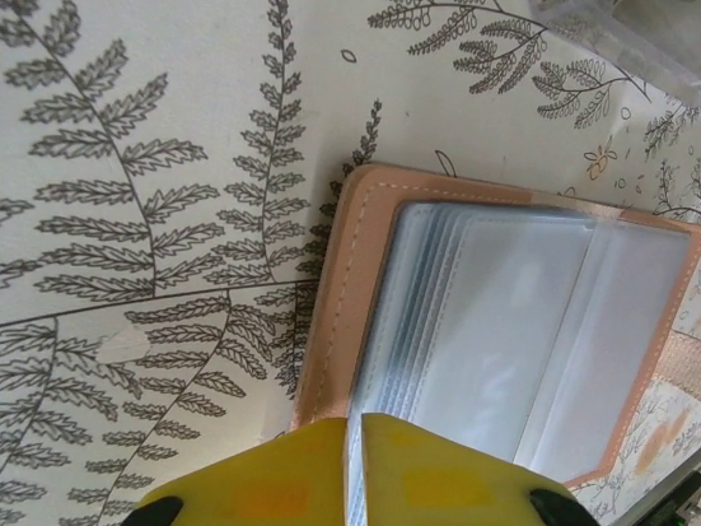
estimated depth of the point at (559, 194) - 13.5cm
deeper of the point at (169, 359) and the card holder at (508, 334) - the card holder at (508, 334)
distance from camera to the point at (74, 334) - 6.9cm
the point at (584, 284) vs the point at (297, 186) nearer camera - the point at (297, 186)
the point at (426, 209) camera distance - 8.9cm
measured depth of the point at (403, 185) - 8.8cm
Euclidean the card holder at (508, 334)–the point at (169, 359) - 7.6cm
